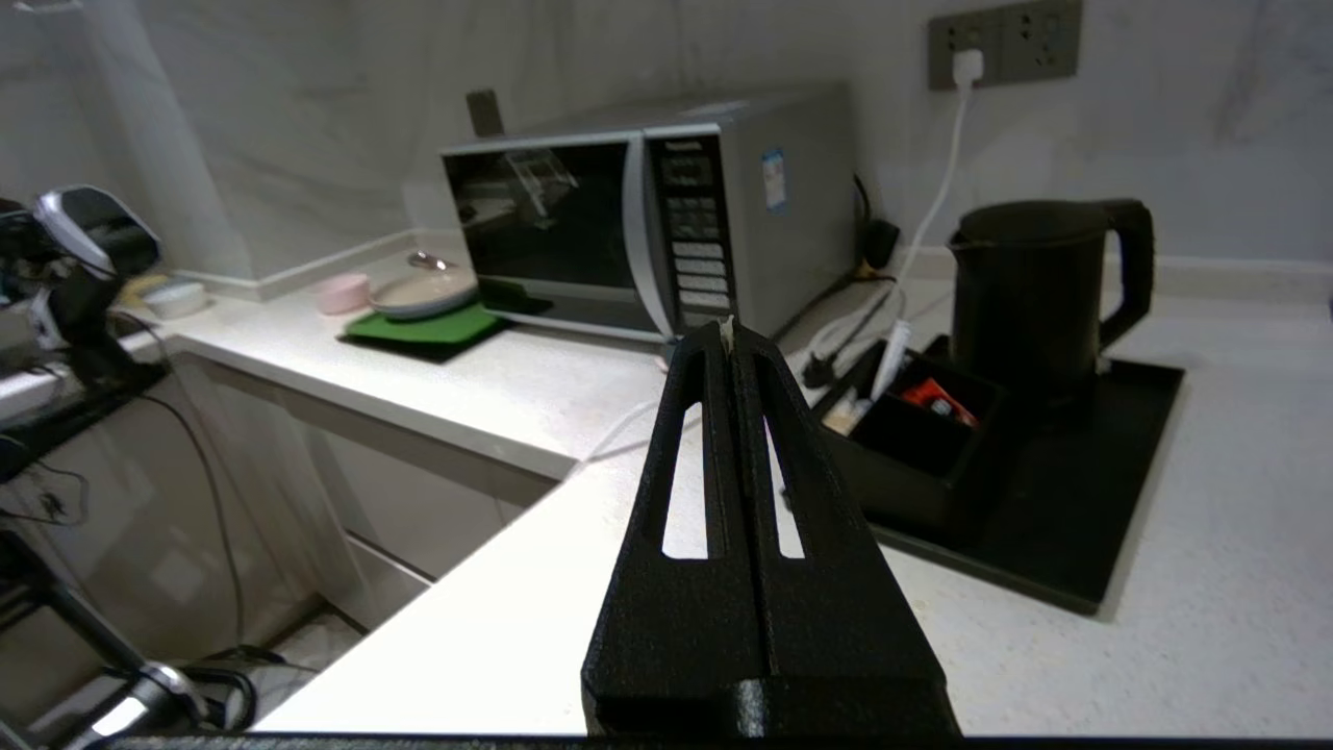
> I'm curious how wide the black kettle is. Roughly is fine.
Approximately 19 centimetres.
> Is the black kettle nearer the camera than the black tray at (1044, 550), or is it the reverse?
The black tray.
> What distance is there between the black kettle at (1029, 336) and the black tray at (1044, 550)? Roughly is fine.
Approximately 20 centimetres.
